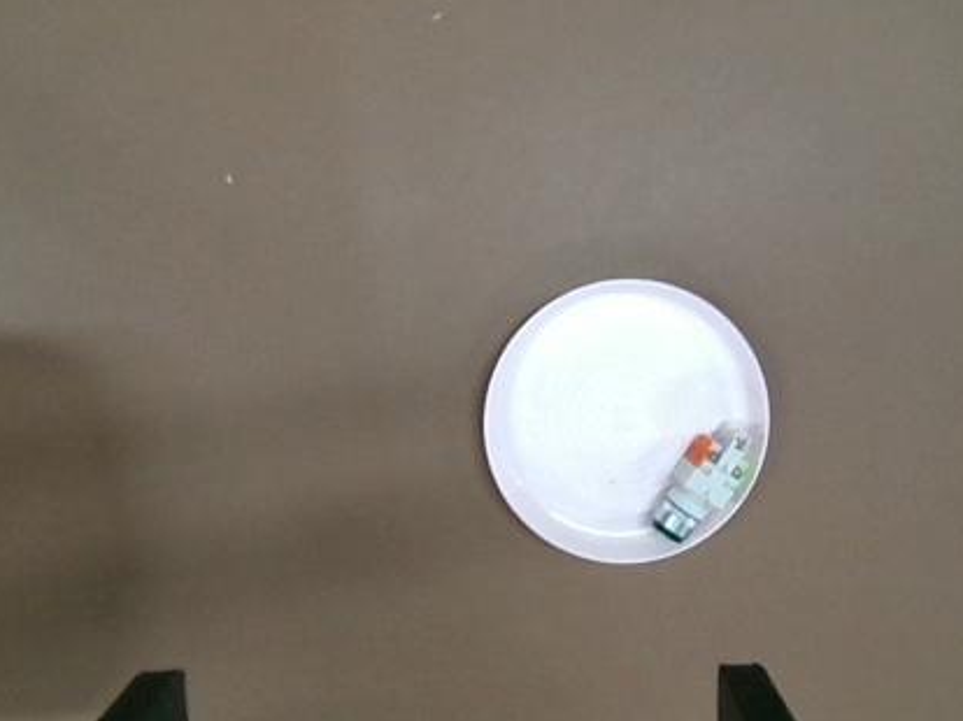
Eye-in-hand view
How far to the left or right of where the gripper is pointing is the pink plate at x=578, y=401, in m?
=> Should be 0.058 m right.
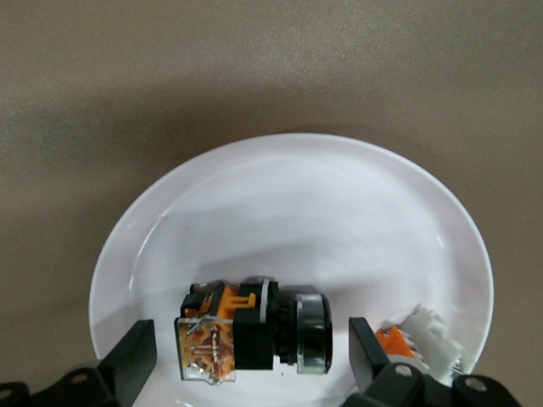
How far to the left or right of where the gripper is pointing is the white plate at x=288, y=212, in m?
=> Should be 0.018 m right.
